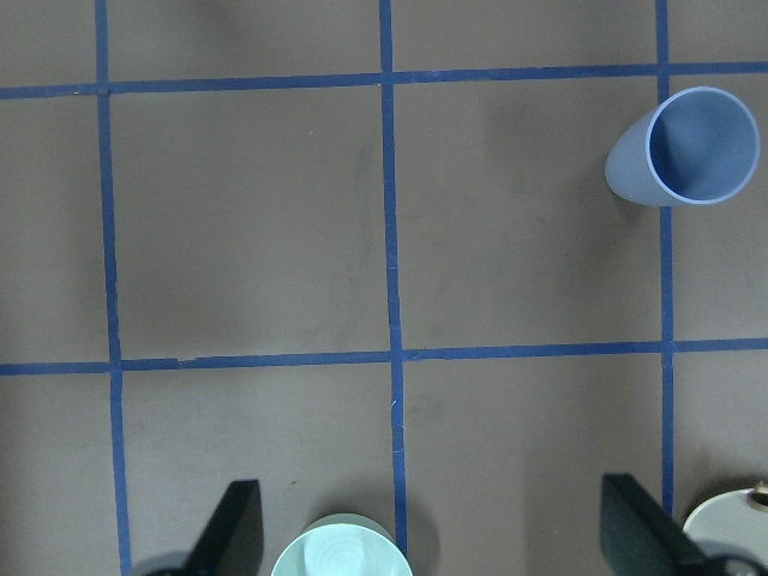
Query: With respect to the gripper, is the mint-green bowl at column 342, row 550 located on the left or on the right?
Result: left
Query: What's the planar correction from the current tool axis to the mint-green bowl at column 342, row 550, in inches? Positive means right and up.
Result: [-2.0, -8.3]
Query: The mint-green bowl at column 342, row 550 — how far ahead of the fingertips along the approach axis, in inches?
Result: 12.3
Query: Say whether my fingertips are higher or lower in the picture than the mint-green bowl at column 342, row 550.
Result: higher
